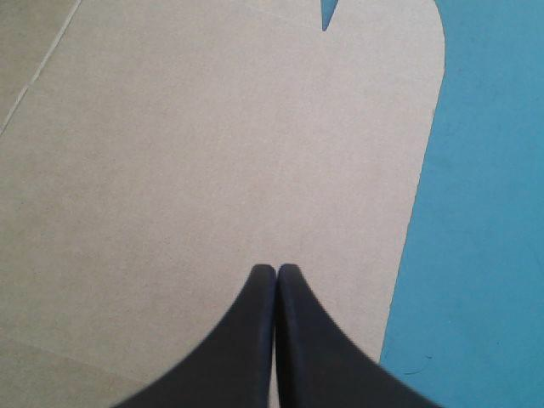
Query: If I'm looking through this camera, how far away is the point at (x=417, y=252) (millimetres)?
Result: 285
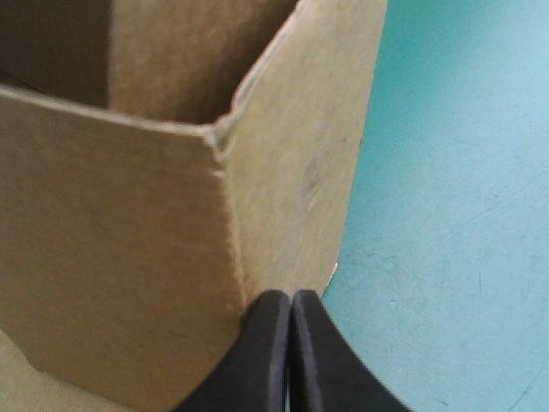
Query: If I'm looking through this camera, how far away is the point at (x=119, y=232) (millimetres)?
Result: 104
